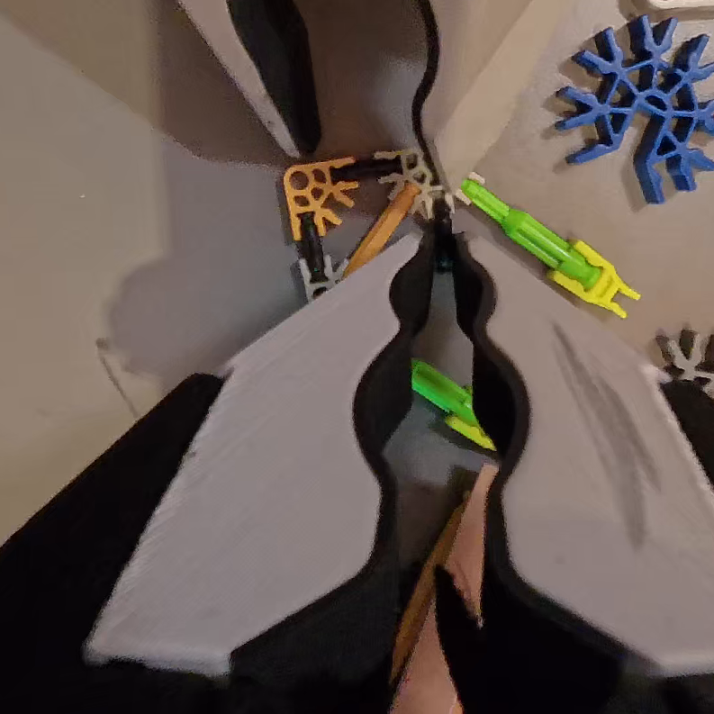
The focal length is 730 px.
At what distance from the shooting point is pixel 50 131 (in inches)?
5.70

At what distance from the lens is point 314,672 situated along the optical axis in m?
0.071

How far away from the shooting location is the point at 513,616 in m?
0.072

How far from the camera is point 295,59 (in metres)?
0.122

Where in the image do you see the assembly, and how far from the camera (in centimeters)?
[316,194], 14.7 centimeters

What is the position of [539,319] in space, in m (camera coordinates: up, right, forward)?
(0.006, 0.028, 0.106)

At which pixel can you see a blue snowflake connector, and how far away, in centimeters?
(644,110), 14.2 centimeters

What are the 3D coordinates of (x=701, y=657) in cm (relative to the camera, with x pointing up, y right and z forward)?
(-2.6, 3.1, 6.2)

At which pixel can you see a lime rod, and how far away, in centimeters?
[541,241], 14.6 centimeters

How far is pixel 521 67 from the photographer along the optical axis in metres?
0.103

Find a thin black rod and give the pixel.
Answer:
[443, 233]

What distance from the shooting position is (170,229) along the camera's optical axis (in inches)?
5.89

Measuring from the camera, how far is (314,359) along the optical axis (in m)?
0.101

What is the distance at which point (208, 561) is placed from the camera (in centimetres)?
7.5

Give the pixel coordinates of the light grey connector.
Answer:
(420, 185)
